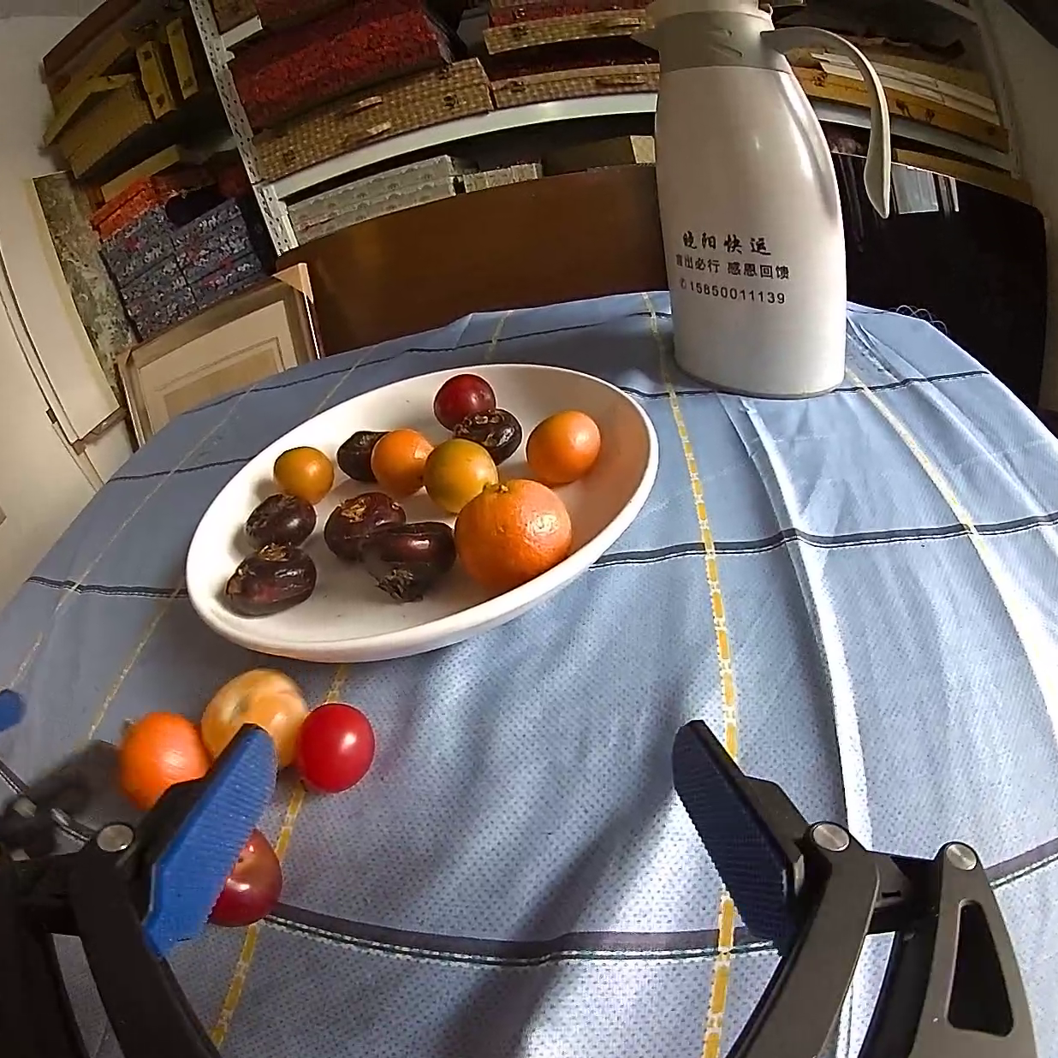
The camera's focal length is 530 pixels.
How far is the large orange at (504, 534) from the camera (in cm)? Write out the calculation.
True size: about 4.7 cm
Edges: (458, 558), (565, 505)
Size in the image = sqrt((565 - 458)^2 + (558 - 505)^2) = 119 px
Depth = focal length * true size / size in the image = 530 * 4.7 / 119 = 20.9 cm
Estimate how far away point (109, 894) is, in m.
0.052
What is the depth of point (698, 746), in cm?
9.5
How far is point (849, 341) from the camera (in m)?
0.340
